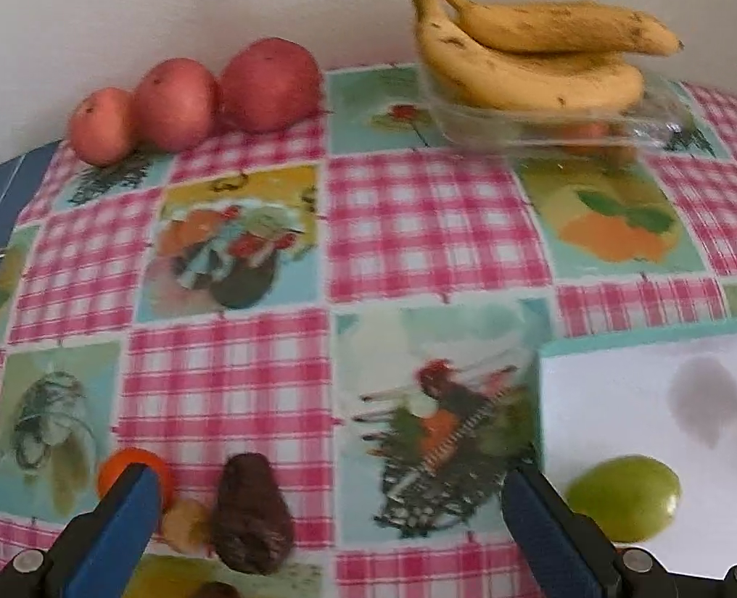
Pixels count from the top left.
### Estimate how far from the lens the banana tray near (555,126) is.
24.1 cm

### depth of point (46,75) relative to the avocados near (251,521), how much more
16.7 cm

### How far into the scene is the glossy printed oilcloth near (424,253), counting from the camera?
24.9 cm

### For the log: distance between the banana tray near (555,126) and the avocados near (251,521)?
26.8 cm

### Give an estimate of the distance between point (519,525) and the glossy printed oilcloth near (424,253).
17.3 cm

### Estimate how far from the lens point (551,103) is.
23.4 cm

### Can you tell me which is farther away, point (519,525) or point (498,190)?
point (498,190)

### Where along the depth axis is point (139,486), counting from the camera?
8.9 cm

